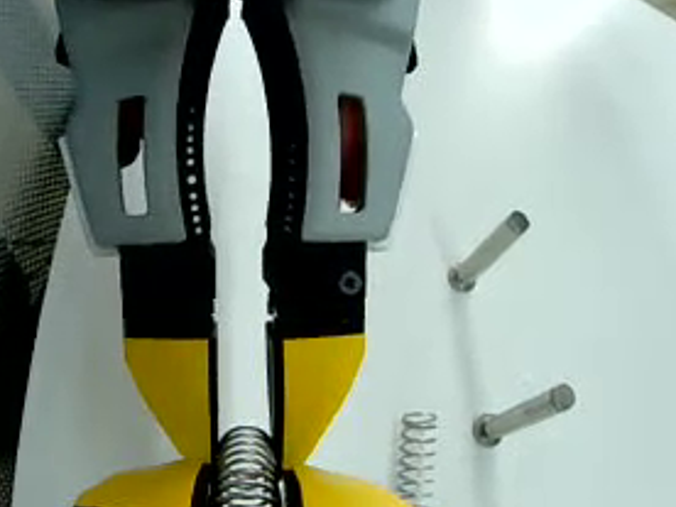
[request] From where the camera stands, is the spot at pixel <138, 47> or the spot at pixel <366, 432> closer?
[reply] the spot at pixel <138, 47>
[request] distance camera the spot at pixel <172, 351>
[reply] ~0.114 m
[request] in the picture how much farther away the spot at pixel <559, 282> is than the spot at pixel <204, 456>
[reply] ~0.186 m
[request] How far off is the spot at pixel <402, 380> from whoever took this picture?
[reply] ~0.240 m
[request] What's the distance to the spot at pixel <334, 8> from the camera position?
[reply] ~0.106 m
